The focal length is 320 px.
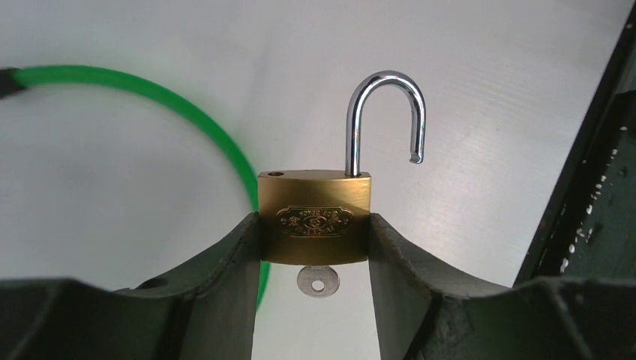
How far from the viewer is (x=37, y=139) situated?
0.813ft

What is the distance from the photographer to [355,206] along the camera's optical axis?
0.136 meters

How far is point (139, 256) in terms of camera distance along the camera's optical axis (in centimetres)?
25.5

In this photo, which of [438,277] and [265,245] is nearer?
[438,277]

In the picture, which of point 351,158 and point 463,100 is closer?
point 351,158

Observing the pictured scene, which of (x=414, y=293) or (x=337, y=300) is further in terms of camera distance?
(x=337, y=300)

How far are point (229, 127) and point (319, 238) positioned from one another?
0.146 m

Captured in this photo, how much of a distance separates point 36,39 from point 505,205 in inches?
15.03

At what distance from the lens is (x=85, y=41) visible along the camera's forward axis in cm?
24.2

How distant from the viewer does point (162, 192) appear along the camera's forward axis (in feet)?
0.824

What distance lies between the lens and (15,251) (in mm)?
255

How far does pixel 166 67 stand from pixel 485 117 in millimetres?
247

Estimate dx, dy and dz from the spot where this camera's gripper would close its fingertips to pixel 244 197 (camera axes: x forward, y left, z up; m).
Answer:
(0.102, 0.057, 0.005)

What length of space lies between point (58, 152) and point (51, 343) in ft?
0.923

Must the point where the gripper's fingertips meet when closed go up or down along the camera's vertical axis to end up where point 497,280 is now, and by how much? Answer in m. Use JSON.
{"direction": "down", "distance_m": 0.063}

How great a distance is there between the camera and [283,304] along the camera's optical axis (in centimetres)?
25.9

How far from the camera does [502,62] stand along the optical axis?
0.243m

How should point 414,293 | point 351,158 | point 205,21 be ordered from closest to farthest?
point 414,293 → point 351,158 → point 205,21

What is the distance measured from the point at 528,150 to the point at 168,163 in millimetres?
280

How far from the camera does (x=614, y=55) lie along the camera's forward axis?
0.800ft

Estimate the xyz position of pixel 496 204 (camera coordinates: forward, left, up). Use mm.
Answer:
(252, -139, -18)

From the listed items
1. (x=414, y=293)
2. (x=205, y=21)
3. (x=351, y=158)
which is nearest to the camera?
(x=414, y=293)

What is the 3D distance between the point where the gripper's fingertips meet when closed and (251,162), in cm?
11.7

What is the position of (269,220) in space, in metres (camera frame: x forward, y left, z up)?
(0.137, 0.021, -0.017)

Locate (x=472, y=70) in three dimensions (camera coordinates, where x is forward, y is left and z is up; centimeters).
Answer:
(24.4, -11.7, 8.4)

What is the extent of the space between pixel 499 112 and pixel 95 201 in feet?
1.057

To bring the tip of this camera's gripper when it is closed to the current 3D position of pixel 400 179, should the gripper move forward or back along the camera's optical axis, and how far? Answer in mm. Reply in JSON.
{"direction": "forward", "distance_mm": 101}
